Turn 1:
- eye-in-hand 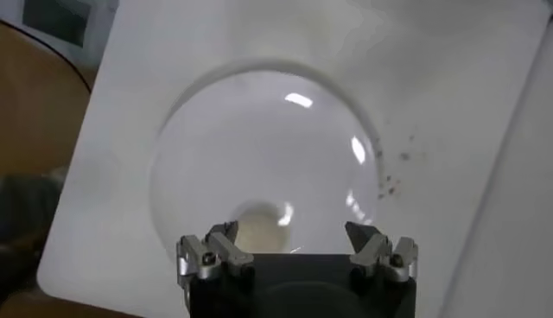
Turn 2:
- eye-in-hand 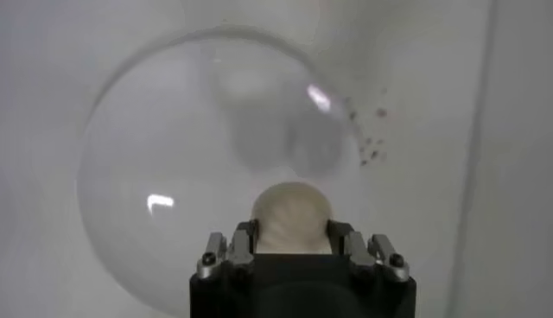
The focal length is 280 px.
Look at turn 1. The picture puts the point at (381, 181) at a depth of 42.9cm.
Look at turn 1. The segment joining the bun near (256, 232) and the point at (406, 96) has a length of 29.7cm.
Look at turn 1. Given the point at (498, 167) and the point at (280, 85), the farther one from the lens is the point at (498, 167).
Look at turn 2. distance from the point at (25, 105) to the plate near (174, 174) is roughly 16.6cm
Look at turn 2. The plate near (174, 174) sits 32.5cm from the camera.
